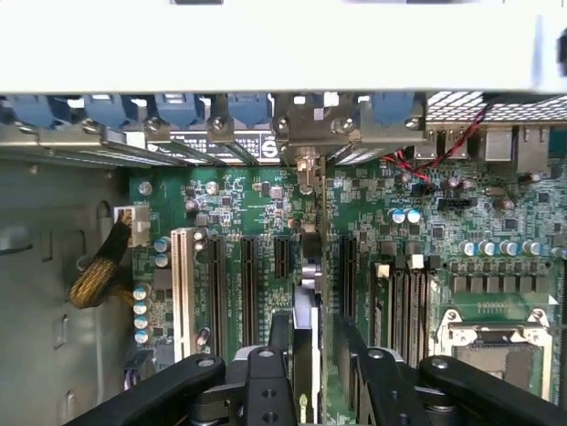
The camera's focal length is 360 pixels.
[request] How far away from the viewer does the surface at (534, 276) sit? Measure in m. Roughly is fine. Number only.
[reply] 0.22
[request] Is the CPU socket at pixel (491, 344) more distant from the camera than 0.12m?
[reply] yes
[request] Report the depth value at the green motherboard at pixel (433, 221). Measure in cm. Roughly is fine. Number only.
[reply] 22
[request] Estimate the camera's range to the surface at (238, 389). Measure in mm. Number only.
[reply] 94
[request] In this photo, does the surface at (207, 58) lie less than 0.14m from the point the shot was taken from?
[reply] yes
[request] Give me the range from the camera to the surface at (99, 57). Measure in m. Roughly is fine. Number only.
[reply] 0.07
